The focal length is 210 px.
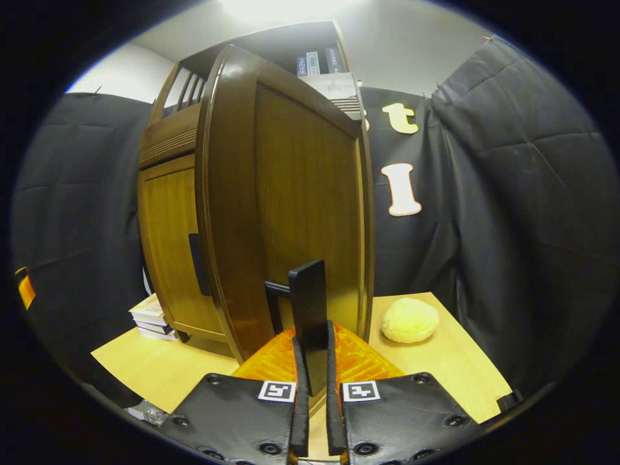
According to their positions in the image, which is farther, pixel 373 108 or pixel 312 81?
pixel 373 108

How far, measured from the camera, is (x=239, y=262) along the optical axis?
0.432 feet

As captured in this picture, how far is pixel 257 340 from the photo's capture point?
137 mm

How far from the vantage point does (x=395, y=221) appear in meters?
1.070

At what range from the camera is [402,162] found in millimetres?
1033

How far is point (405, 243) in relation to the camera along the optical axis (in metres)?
1.078

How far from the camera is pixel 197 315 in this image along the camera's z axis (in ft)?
1.459

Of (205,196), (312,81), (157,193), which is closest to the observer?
(205,196)

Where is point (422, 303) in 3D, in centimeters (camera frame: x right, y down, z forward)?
(34.1, 24.4, 53.5)

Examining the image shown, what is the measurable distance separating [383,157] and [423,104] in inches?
25.15

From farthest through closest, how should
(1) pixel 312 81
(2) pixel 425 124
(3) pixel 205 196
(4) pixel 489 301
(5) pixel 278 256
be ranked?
(2) pixel 425 124, (4) pixel 489 301, (1) pixel 312 81, (5) pixel 278 256, (3) pixel 205 196

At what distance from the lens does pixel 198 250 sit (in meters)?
0.360

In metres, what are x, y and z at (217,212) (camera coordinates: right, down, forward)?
(-0.056, -0.014, 0.115)

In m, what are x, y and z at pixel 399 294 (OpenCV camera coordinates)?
(0.538, 0.421, 1.120)

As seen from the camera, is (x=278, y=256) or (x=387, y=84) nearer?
(x=278, y=256)

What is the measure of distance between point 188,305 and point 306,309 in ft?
1.595

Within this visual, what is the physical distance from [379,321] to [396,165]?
2.995 ft

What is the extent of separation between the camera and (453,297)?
0.861 metres

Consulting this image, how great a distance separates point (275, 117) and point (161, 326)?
0.764 metres

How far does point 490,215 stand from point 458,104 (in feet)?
2.206

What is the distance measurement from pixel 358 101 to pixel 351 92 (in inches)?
1.08

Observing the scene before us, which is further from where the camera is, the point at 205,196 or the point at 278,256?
the point at 278,256

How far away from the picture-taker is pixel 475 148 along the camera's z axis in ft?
2.095
